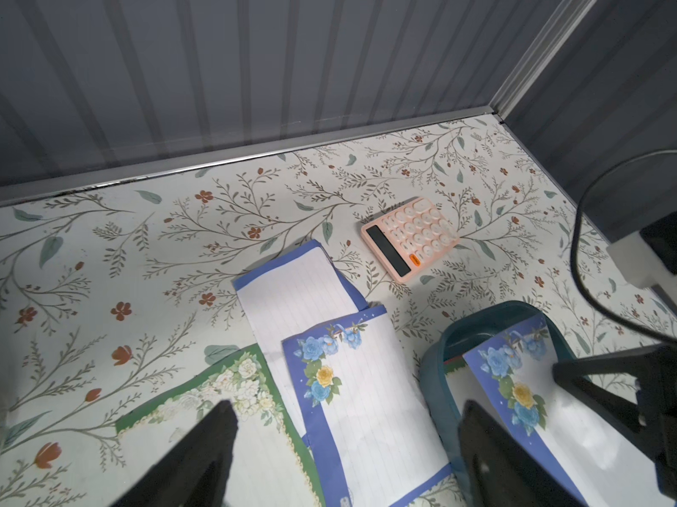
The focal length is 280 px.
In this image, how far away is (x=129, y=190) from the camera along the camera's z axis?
0.33 metres

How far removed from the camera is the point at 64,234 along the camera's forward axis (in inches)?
11.59

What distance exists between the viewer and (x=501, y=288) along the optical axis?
0.40 m

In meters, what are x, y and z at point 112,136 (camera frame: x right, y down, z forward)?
(-0.259, -0.127, 0.334)

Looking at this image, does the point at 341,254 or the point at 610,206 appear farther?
the point at 610,206

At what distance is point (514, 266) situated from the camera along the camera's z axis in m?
0.42

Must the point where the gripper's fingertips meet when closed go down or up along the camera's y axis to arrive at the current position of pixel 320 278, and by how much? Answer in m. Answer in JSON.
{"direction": "up", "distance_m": 0.024}

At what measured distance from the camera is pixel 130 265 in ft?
0.97

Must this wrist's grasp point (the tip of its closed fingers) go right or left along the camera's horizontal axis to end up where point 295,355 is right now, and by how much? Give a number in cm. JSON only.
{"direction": "left", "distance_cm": 4.6}

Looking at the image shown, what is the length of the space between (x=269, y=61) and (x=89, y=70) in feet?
0.58

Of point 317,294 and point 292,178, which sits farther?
point 292,178

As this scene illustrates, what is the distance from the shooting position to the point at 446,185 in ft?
1.54

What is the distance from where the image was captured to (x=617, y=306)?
433 millimetres

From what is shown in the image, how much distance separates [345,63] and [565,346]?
42.8 centimetres

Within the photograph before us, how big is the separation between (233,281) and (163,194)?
0.13 meters

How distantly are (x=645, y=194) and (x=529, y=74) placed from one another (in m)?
0.31

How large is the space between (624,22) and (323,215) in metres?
0.60

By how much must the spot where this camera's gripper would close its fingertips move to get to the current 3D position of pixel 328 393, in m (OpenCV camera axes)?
(-0.013, 0.079, 0.185)

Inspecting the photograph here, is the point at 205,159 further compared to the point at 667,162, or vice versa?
the point at 667,162

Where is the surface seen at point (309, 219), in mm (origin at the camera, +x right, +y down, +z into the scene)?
(-37, -41, 374)

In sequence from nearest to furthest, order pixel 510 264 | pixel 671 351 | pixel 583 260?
pixel 671 351
pixel 510 264
pixel 583 260

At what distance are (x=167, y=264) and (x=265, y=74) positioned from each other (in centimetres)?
24.5

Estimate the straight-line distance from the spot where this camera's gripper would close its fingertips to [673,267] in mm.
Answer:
204

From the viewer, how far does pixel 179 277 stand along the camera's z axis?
11.87 inches

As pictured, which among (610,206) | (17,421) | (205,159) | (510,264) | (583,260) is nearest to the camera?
(17,421)

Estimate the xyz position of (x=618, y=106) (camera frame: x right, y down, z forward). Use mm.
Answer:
(505, -249, 498)

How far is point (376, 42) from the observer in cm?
39.6
